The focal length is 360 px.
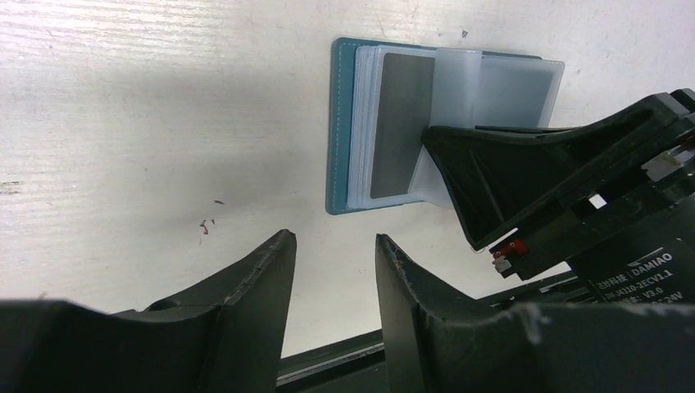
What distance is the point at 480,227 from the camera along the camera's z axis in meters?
0.195

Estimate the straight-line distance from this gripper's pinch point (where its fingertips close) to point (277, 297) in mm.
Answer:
45

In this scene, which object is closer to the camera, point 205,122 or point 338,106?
point 205,122

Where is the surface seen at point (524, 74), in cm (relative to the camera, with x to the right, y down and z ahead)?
(12.2, -8.7, 24.0)

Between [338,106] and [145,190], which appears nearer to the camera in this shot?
[145,190]

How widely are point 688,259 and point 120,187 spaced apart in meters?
0.240

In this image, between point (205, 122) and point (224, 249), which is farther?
point (224, 249)

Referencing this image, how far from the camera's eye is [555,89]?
0.848 feet

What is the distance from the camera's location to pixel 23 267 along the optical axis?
0.536ft

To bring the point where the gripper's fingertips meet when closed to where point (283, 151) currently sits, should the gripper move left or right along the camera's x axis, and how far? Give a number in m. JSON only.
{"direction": "left", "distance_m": 0.030}

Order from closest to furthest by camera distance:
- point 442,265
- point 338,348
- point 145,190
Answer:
point 145,190, point 338,348, point 442,265

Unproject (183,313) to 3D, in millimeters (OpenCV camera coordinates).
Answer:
(-30, 21, 66)

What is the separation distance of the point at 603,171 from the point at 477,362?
131 millimetres

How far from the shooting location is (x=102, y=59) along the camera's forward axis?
5.95 inches

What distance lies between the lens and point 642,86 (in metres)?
0.341

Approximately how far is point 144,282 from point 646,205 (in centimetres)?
22.9

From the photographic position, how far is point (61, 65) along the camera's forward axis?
0.479 ft

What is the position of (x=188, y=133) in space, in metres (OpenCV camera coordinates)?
(-0.078, -0.034, 0.176)

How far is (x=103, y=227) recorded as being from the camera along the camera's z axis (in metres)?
0.173

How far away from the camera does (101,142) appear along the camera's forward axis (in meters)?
0.161

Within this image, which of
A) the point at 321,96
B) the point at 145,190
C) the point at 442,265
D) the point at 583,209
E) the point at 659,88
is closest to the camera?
the point at 583,209

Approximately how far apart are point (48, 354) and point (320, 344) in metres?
0.249

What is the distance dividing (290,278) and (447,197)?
14.3 centimetres

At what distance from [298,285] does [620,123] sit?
19.1 cm

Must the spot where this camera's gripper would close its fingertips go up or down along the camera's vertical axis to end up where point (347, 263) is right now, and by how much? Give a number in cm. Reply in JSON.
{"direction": "down", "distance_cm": 2.7}

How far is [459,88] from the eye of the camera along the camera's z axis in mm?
220

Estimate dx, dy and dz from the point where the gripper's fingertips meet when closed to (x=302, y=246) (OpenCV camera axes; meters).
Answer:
(-0.023, 0.012, 0.078)
